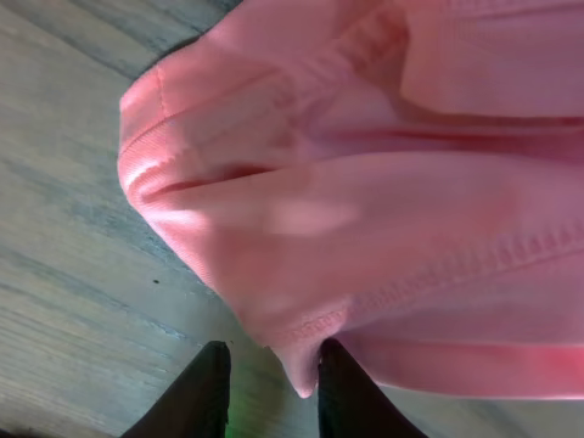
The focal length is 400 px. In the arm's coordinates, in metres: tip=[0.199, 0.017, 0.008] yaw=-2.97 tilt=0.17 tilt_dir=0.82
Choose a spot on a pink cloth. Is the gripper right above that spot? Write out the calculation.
Pink cloth: pixel (386, 153)
Spot straight below the gripper: (274, 293)
Offset right in the picture ≈ 0.022 m
Offset up in the picture ≈ 0.050 m
Picture right, in the arm's axes = (cos(yaw), sin(yaw)) = (cos(-2.97), sin(-2.97)) = (-0.985, -0.171)
Picture up, in the arm's axes = (-sin(yaw), cos(yaw)) = (0.171, -0.985)
Move = offset right × picture right + offset up × picture up = 0.022 × (-0.985, -0.171) + 0.050 × (0.171, -0.985) = (-0.013, -0.053) m
Goal = tip + move = (0.199, 0.017) + (-0.013, -0.053) = (0.186, -0.036) m
Distance to move = √((-0.013)² + (-0.053)²) = 0.055 m
Lined up (within 0.02 m)? 0.055 ≥ 0.02, so no
